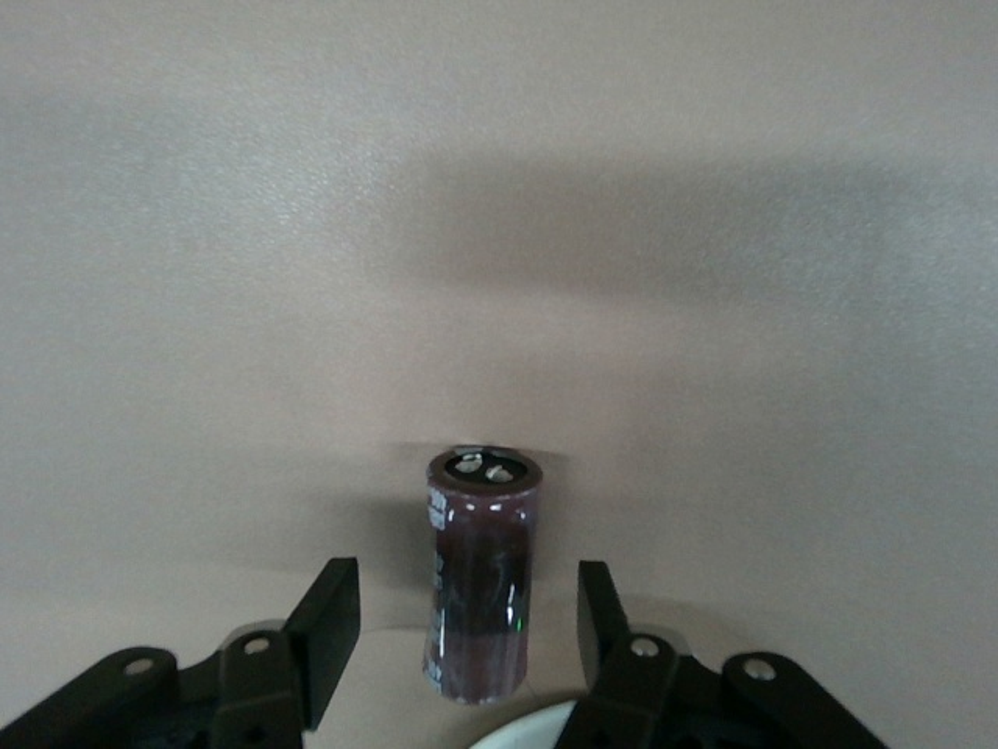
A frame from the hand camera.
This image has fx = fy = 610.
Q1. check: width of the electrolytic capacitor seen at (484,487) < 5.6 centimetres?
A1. yep

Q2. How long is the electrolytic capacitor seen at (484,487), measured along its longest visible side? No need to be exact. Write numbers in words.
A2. seven centimetres

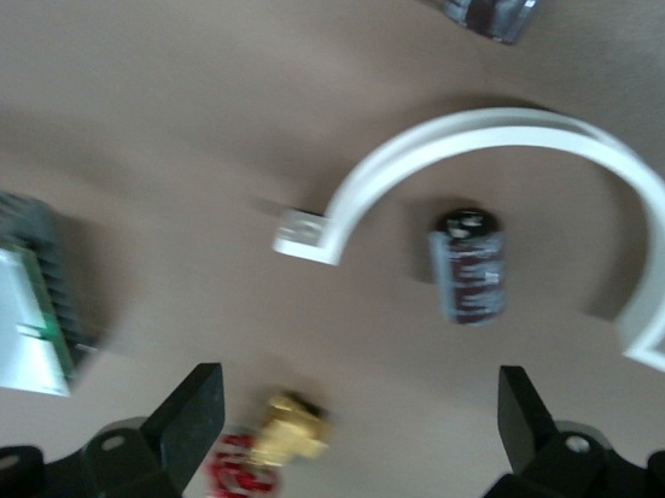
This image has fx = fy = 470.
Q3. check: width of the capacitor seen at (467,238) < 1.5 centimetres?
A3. nope

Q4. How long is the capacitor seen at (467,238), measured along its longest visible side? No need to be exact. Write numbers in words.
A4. five centimetres

